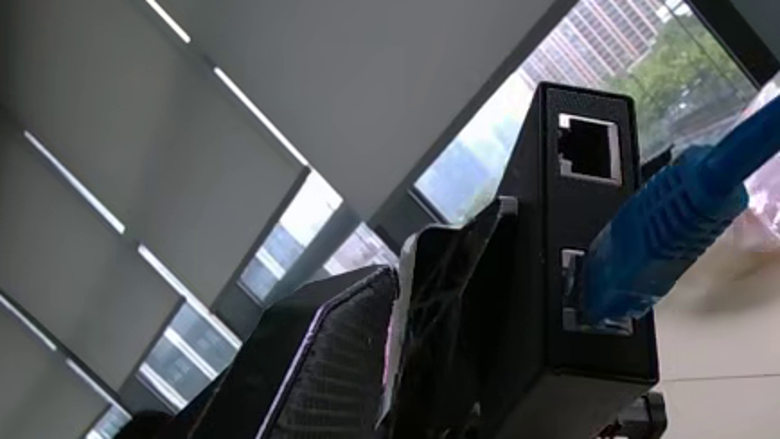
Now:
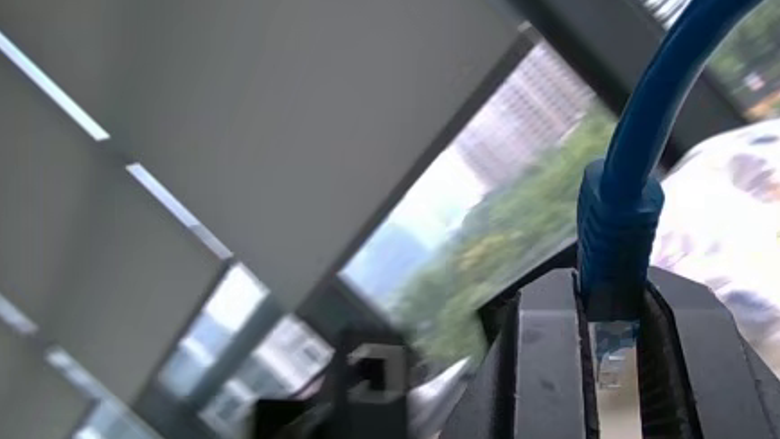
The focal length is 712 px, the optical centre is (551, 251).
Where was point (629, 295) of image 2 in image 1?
on the gripper
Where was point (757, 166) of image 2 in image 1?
out of view
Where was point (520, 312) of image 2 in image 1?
on the gripper
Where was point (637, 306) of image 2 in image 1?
on the gripper
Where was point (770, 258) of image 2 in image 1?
out of view
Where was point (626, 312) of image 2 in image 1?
on the gripper
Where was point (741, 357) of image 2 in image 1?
on the gripper
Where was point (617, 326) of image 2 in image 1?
on the gripper
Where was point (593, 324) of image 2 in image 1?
on the gripper
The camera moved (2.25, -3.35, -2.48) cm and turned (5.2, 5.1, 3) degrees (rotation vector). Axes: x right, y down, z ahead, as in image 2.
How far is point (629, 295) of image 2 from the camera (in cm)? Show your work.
Same point in image 1: it moves with the camera, so can't triangulate
Depth by eye ≈ 9.4 cm
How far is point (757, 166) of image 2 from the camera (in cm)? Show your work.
Same point in image 1: out of view, so can't triangulate
Depth by eye ≈ 59.3 cm
